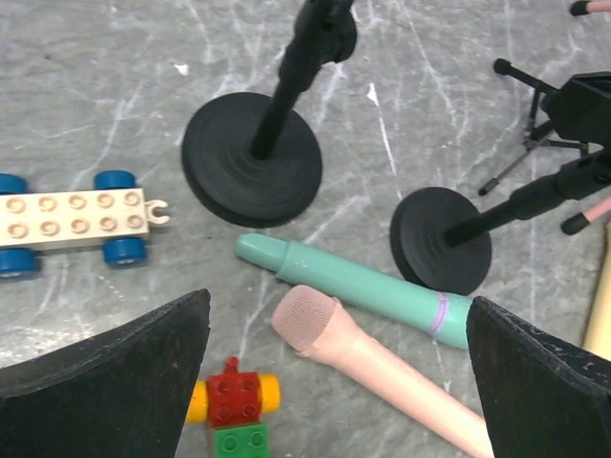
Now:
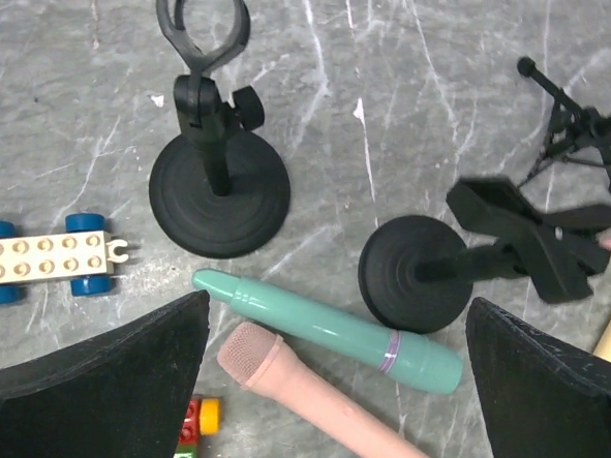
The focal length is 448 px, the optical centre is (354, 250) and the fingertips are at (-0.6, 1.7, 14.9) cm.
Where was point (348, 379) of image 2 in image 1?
[393, 348]
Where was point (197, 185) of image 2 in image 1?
[237, 147]
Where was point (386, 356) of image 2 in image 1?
[436, 317]
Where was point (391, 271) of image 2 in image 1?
[424, 237]
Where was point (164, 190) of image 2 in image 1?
[202, 152]
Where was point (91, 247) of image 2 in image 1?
[130, 206]
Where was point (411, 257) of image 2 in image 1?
[440, 224]
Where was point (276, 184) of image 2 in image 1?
[312, 152]
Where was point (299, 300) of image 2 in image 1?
[346, 264]
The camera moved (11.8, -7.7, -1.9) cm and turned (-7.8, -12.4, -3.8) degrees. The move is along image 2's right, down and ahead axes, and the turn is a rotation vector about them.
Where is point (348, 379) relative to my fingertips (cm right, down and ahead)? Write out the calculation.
Same point in image 1: (393, 348)
Lens distortion: small
Without the rotation = (393, 348) rotated by (7.8, 12.4, 3.8) degrees = (487, 294)
Parallax in x = 487 - 348 = 139 px
Pixels from centre = 487 - 354 = 133 px
Depth = (focal length * move right - pixels from centre * move ahead) / parallax = (448 * 11.8 - 133 * (-1.9)) / 139 = (5286.4 - (-252.7)) / 139 = 5539.1 / 139 = 39.8 cm
Right of the camera = (x - centre x) * depth / focal length = (348 - 354) * 39.8 / 448 = -0.5 cm
Down from the camera = (y - centre y) * depth / focal length = (379 - 250) * 39.8 / 448 = 11.5 cm
Offset = (right, down, depth) - fingertips = (-0.5, 11.5, 39.8) - (-0.6, 1.7, 14.9) = (0.1, 9.8, 24.9) cm
Would the fingertips close on that exact spot? no
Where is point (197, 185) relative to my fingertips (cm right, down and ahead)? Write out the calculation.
Same point in image 1: (237, 147)
Lens distortion: small
Without the rotation = (237, 147) rotated by (7.8, 12.4, 3.8) degrees = (343, 80)
Parallax in x = 343 - 197 = 146 px
Pixels from centre = 343 - 354 = -11 px
Depth = (focal length * move right - pixels from centre * move ahead) / parallax = (448 * 11.8 - (-11) * (-1.9)) / 146 = (5286.4 - 20.9) / 146 = 5265.5 / 146 = 36.1 cm
Right of the camera = (x - centre x) * depth / focal length = (197 - 354) * 36.1 / 448 = -12.7 cm
Down from the camera = (y - centre y) * depth / focal length = (185 - 250) * 36.1 / 448 = -5.2 cm
Offset = (right, down, depth) - fingertips = (-12.7, -5.2, 36.1) - (-0.6, 1.7, 14.9) = (-12.1, -6.9, 21.2) cm
Would the fingertips close on that exact spot? no
